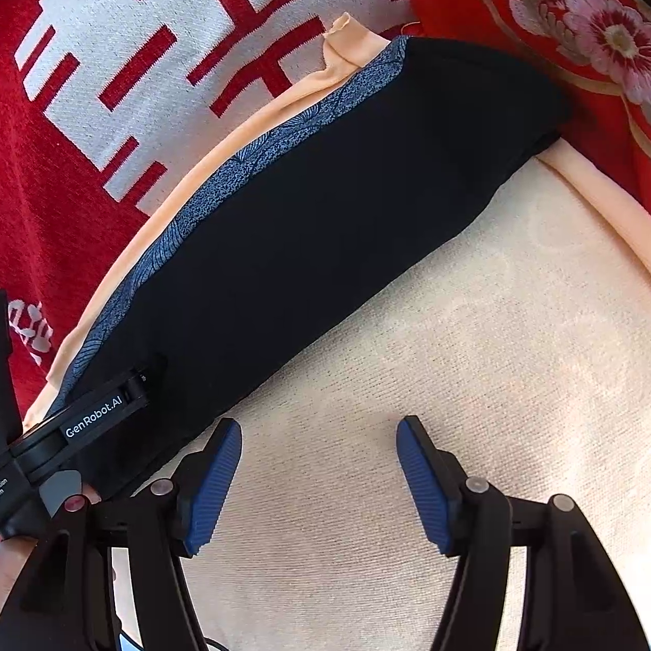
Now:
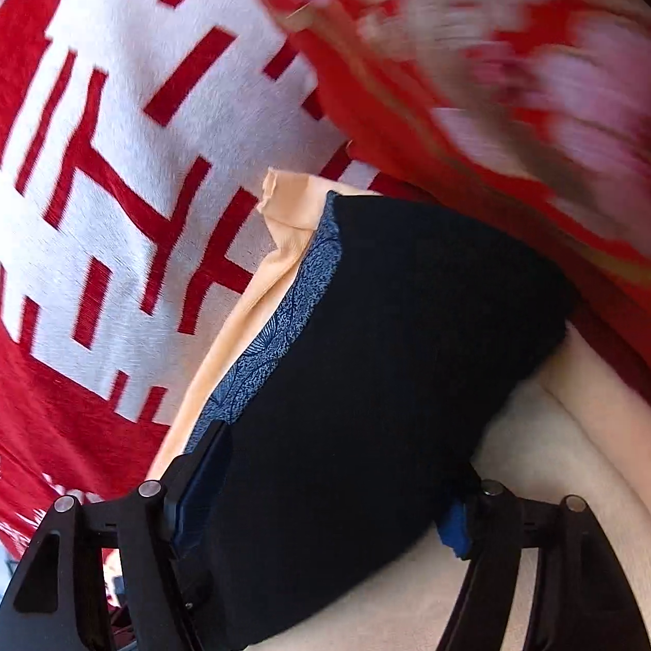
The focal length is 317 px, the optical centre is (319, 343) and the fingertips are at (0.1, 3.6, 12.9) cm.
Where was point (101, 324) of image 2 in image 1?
[138, 86]
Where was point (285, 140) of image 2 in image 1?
[362, 1]
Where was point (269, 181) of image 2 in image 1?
[341, 20]
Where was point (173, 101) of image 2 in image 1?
out of view
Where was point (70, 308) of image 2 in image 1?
[113, 67]
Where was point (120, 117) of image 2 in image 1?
out of view
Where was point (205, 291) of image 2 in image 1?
[248, 83]
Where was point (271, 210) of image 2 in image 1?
[334, 39]
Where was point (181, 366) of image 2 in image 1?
[191, 147]
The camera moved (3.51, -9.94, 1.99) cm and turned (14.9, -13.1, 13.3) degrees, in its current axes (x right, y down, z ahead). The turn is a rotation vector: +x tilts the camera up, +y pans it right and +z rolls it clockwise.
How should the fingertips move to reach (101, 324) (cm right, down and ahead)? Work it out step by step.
Same point in image 1: (138, 86)
Lens distortion: too large to triangulate
Depth ≈ 19.9 cm
Right of the camera ≈ -16.5 cm
Down from the camera ≈ -1.5 cm
Offset = (right, down, depth) - fingertips = (-16.5, -1.5, 19.9) - (0.1, 3.6, 12.9) = (-16.6, -5.1, 7.0) cm
If I closed now, would that point be between the fingertips? no
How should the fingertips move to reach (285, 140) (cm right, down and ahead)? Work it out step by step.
Same point in image 1: (362, 1)
Lens distortion: too large to triangulate
Depth ≈ 16.9 cm
Right of the camera ≈ -2.2 cm
Down from the camera ≈ -12.8 cm
Offset = (right, down, depth) - fingertips = (-2.2, -12.8, 16.9) - (0.1, 3.6, 12.9) = (-2.3, -16.4, 4.0) cm
If I closed now, would that point be between the fingertips? no
